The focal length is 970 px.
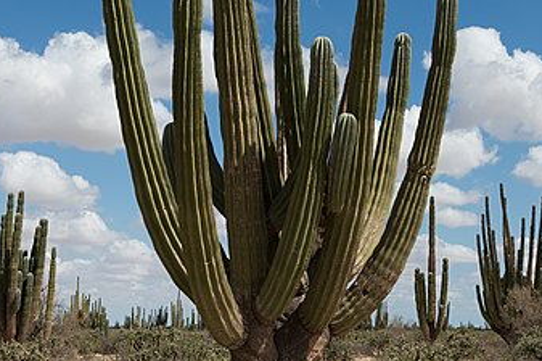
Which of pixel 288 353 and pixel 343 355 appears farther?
pixel 343 355

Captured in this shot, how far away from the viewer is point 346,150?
317 inches

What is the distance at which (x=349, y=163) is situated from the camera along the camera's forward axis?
26.7ft

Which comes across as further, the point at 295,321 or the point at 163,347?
the point at 163,347

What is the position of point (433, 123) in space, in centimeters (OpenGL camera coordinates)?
(159, 56, -942)

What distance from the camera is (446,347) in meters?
21.1

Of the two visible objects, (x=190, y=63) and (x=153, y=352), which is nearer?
(x=190, y=63)

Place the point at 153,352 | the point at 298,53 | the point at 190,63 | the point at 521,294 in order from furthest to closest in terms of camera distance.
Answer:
1. the point at 521,294
2. the point at 153,352
3. the point at 298,53
4. the point at 190,63

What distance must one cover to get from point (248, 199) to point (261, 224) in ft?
0.89

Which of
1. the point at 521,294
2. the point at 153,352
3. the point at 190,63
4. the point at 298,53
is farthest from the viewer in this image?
the point at 521,294

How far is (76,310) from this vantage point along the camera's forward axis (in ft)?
119

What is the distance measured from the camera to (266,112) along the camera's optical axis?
30.2 ft

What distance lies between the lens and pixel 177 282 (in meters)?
8.47

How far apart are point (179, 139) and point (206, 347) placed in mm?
12788

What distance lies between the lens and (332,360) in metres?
22.8

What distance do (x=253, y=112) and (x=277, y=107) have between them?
1016 millimetres

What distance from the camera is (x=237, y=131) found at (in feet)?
27.8

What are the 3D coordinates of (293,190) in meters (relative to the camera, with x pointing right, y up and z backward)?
(0.20, -0.09, -8.31)

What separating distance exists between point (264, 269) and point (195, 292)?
71cm

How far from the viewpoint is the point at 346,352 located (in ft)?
72.3

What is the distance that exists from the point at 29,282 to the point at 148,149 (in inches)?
500

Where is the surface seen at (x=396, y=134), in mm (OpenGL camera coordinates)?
(1213, 444, -9285)

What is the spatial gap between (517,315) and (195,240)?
18739 mm
